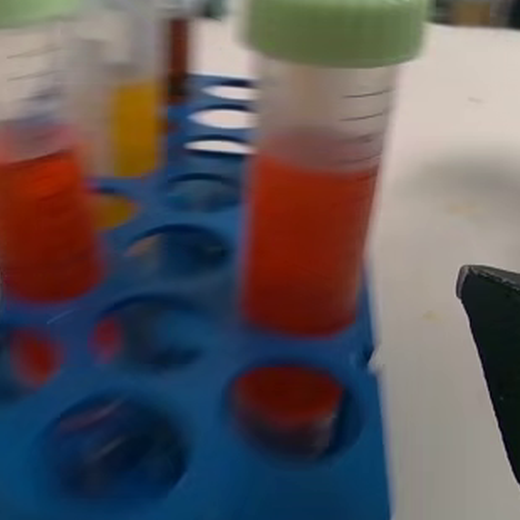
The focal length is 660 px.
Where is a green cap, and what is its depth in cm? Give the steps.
Location: (326, 15)
Opposite edges: (248, 9), (425, 23)
Size in the image = √((425 - 248)² + (23 - 9)²) = 178 px
Physical size ≈ 3.2 cm
Distance = focal length × physical size / size in the image = 660 × 3.2 / 178 = 11.9 cm
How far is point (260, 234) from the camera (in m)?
0.145
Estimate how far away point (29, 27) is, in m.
0.126
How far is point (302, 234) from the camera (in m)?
0.139
